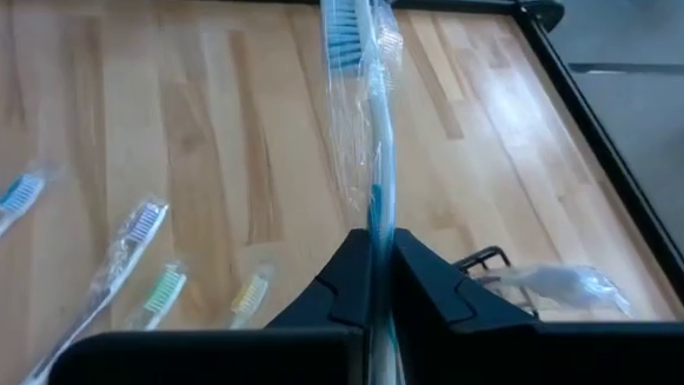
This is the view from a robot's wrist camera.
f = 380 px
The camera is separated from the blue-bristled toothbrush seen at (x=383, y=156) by 4.1 in.
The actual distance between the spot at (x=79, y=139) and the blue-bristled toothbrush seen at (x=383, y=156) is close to 11.9 in.
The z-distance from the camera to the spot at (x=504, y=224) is 15.2 in.
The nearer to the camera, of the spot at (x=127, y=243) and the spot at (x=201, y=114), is the spot at (x=127, y=243).
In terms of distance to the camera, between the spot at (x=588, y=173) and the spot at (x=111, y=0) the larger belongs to the spot at (x=588, y=173).
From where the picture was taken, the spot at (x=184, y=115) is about 13.4 in away.
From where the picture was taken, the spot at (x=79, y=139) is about 12.1 in away.
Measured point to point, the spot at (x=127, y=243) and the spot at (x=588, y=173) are 19.2 in apart.
